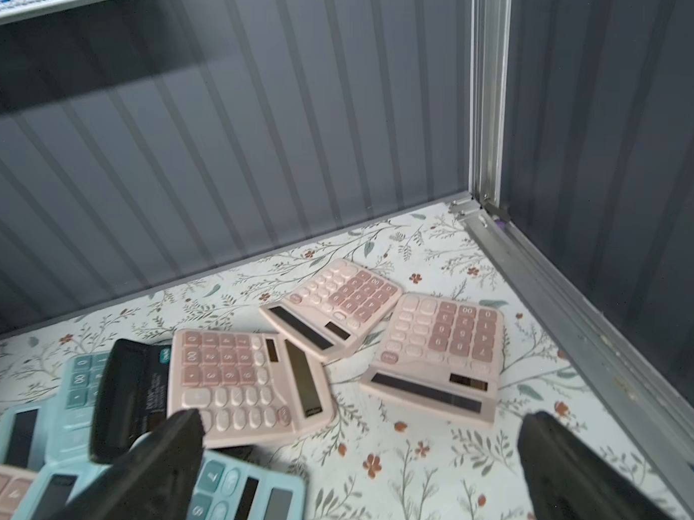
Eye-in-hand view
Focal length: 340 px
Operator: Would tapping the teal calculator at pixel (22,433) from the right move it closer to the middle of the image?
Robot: no
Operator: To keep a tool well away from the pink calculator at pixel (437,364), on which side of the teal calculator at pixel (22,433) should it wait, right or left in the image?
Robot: left
